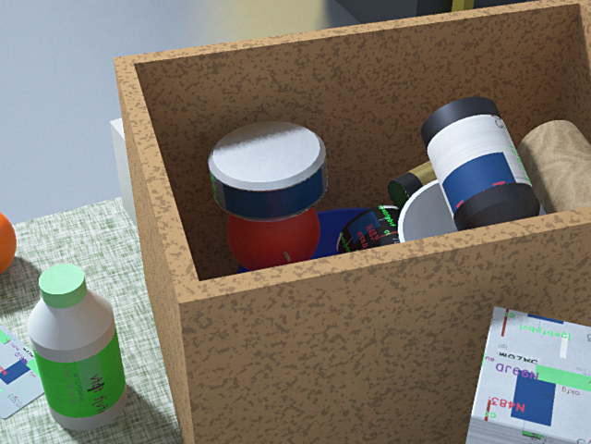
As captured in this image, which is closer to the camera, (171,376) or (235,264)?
(171,376)

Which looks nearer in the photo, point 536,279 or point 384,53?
point 536,279

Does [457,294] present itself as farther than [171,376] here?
No

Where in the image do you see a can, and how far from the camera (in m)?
[269,171], 0.613 m

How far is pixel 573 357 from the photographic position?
453mm

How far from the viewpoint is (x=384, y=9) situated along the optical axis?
2.472 meters

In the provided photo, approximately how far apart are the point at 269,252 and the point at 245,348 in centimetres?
17.8

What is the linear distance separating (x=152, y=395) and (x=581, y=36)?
44.0 centimetres

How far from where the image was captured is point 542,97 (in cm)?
75.3

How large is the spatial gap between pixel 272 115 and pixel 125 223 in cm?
22.3

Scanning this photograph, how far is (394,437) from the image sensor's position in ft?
1.849

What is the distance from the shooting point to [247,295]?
1.475 feet

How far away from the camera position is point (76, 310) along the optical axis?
595mm

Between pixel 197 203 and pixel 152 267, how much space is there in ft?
0.382

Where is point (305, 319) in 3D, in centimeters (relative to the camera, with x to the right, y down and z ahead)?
(0.5, 5.2, 47.3)

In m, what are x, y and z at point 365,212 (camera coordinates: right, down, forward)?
(0.052, -0.007, 0.661)

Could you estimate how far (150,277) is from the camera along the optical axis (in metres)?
0.663

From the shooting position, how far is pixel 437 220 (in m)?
0.638
